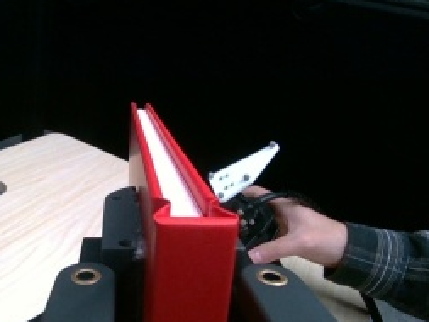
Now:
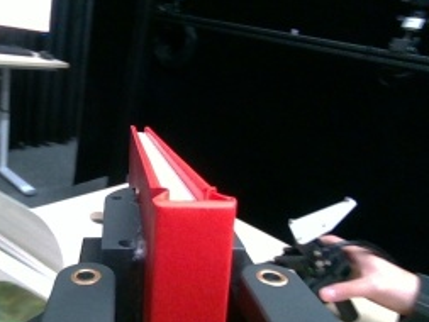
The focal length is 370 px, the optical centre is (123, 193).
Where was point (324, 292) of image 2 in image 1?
[251, 257]
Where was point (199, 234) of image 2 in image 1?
moved
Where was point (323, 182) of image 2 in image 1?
[243, 125]
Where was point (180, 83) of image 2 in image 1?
[92, 25]
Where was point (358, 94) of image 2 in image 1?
[274, 29]
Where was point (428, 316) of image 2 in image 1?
[357, 268]
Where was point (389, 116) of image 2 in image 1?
[303, 52]
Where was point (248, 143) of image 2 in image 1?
[167, 88]
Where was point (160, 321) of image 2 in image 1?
moved
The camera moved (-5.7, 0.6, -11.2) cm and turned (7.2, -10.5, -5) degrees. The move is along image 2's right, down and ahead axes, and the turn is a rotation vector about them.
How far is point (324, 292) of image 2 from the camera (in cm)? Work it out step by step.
Same point in image 1: (251, 257)
Lens distortion: small
Without the rotation = (251, 257) rotated by (-7.2, 10.5, 5) degrees = (330, 330)
Parallax in y = 330 − 292 = 38 px
Pixels from centre = 330 − 193 = 137 px
Depth = (focal length × move down − pixels from centre × move ahead) ÷ parallax = (370 × 0.6 − 137 × (-11.2)) ÷ 38 = (222 − (-1534.4)) ÷ 38 = 1756.4 ÷ 38 = 46.2 cm
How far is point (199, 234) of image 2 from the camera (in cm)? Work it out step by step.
Same point in image 1: it moved, so can't triangulate
Depth ≈ 6.5 cm
